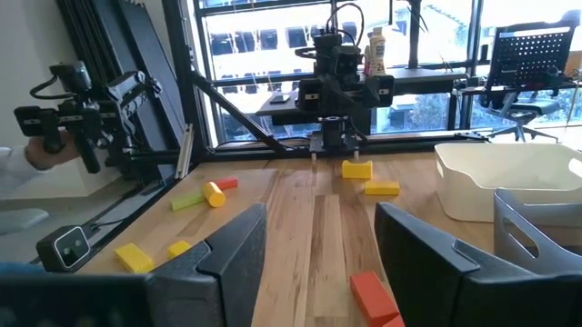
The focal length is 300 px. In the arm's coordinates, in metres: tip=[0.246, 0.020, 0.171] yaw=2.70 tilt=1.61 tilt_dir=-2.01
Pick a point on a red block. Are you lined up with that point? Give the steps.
Red block: pixel (378, 308)
Where the gripper would land, going straight down: below the image
Error right in the image ≈ 0.056 m
Error up in the image ≈ 0.127 m
Image right, in the arm's axes = (cos(yaw), sin(yaw)) = (cos(2.70), sin(2.70)) = (-0.904, 0.427)
Image up, in the arm's axes = (-sin(yaw), cos(yaw)) = (-0.427, -0.904)
Move = error right × image right + error up × image up = 0.056 × (-0.904, 0.427) + 0.127 × (-0.427, -0.904) = (-0.105, -0.091) m
Goal = tip + move = (0.246, 0.020) + (-0.105, -0.091) = (0.141, -0.071) m
Distance to move = √((-0.105)² + (-0.091)²) = 0.139 m
Lined up (within 0.02 m)? 0.139 ≥ 0.02, so no
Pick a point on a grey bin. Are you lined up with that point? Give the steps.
Grey bin: pixel (544, 245)
Where the gripper would land, going straight down: below the image
Error right in the image ≈ 0.199 m
Error up in the image ≈ 0.125 m
Image right, in the arm's axes = (cos(yaw), sin(yaw)) = (cos(2.70), sin(2.70)) = (-0.904, 0.427)
Image up, in the arm's axes = (-sin(yaw), cos(yaw)) = (-0.427, -0.904)
Move = error right × image right + error up × image up = 0.199 × (-0.904, 0.427) + 0.125 × (-0.427, -0.904) = (-0.233, -0.028) m
Goal = tip + move = (0.246, 0.020) + (-0.233, -0.028) = (0.013, -0.008) m
Distance to move = √((-0.233)² + (-0.028)²) = 0.235 m
Lined up (within 0.02 m)? 0.235 ≥ 0.02, so no
